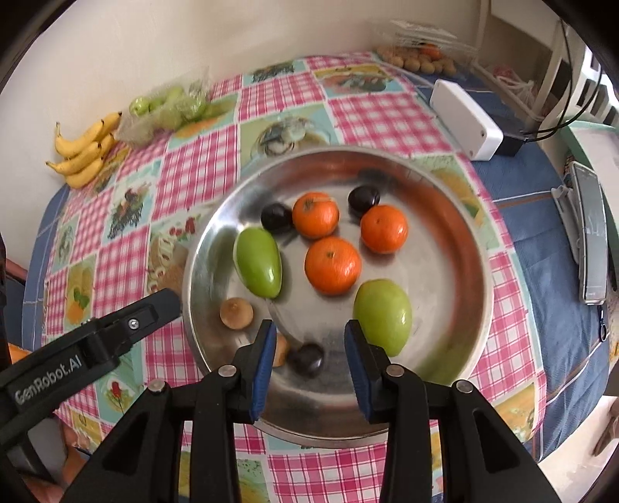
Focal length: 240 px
1. Estimate depth: the dark plum at pixel (308, 359). I need it in millimeters. Reply in plain English.
148 mm or so.
2. The checked tablecloth-covered table at pixel (201, 163) is how far from the camera, in millimeters? Reply in plain English.
Around 253 mm.
3. What gripper opening do I need for the dark plum at pixel (308, 359), in millimeters? Reply in plain English.
About 26 mm across.
4. What's the camera depth reading for the metal tray at pixel (457, 248), in millimeters? Reply in plain English.
Roughly 157 mm from the viewpoint.
5. What's the camera depth reading for the metal plate at pixel (480, 248), in millimeters? Reply in plain English.
Maybe 138 mm.
